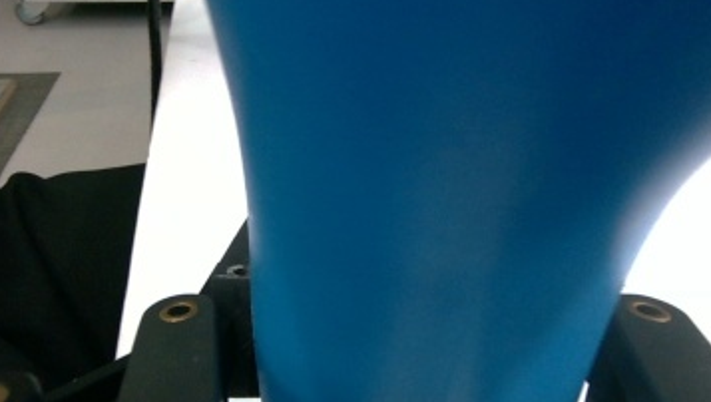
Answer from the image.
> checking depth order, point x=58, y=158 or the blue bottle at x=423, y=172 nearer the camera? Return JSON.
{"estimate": "blue bottle at x=423, y=172"}
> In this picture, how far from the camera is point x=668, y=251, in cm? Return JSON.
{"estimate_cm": 25.0}
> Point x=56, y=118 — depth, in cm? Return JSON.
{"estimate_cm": 132.2}
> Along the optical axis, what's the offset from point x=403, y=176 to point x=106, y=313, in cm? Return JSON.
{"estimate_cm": 27.9}
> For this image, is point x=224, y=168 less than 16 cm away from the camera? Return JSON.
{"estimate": false}
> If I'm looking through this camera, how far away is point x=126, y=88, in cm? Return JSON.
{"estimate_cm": 145.7}
